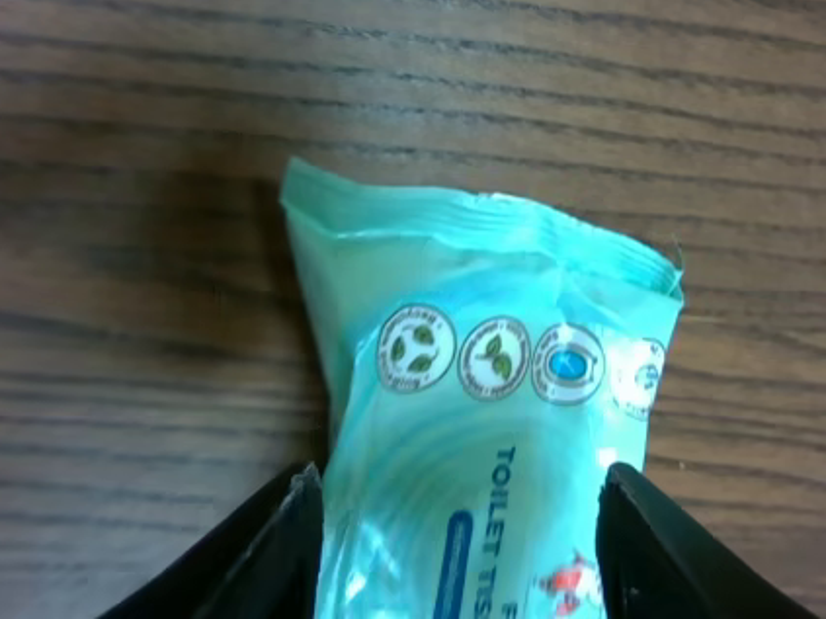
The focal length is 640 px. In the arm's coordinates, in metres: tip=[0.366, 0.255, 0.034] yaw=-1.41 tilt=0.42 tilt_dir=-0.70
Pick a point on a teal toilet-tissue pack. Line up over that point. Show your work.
Teal toilet-tissue pack: pixel (493, 426)
Where the gripper would land: (435, 466)
Gap right in the picture ≈ 0.011 m
Gap up in the picture ≈ 0.005 m
Picture right, in the arm's axes = (cos(yaw), sin(yaw)) = (cos(-1.41), sin(-1.41)) = (0.160, -0.987)
Picture up, in the arm's axes = (-sin(yaw), cos(yaw)) = (0.987, 0.160)
Move = gap right * picture right + gap up * picture up = 0.011 * (0.160, -0.987) + 0.005 * (0.987, 0.160) = (0.007, -0.010) m
Goal = tip + move = (0.366, 0.255) + (0.007, -0.010) = (0.373, 0.245) m
Length of the move = sqrt(0.007^2 + (-0.010)^2) = 0.012 m
Lined up to begin with (within 0.02 m)? 0.012 < 0.02, so yes
